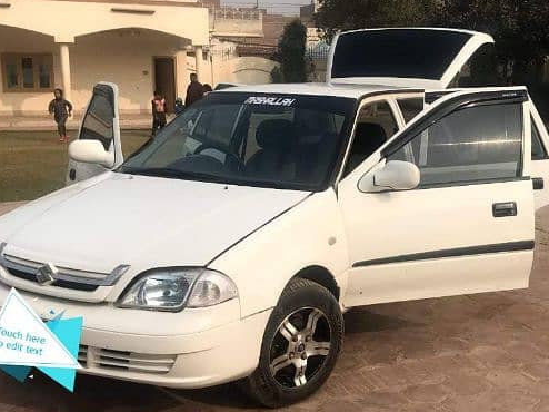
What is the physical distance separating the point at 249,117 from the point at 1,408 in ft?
7.19

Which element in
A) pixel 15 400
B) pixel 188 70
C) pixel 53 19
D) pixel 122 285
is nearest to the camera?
pixel 122 285

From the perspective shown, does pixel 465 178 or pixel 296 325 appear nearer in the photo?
pixel 296 325

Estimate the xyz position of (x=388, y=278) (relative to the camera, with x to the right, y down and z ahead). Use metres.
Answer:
(0.66, 0.42, 4.44)

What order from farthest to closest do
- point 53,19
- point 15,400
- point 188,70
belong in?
point 188,70 → point 53,19 → point 15,400

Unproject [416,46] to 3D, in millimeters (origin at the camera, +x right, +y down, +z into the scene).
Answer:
(1054, -1186, 5735)

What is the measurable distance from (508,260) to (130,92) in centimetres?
2617

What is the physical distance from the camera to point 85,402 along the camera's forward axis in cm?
413

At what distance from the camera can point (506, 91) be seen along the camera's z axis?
500 cm

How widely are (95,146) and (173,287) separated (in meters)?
2.05

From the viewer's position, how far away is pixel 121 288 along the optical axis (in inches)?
140

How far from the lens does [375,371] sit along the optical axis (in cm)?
456

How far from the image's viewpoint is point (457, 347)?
4941 millimetres

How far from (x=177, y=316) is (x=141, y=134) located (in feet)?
63.5

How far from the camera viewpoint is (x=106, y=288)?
11.7 ft

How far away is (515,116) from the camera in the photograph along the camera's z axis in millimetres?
5043

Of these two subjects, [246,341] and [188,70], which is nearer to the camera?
[246,341]

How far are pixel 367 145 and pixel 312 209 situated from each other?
2.52ft

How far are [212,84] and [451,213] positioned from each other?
33.8 metres

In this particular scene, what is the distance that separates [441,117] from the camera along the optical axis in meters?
4.78

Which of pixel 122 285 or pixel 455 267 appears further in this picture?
pixel 455 267

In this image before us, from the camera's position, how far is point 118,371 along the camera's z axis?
357 cm

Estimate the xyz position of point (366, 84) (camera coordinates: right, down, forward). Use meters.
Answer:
(0.69, -0.91, 5.81)
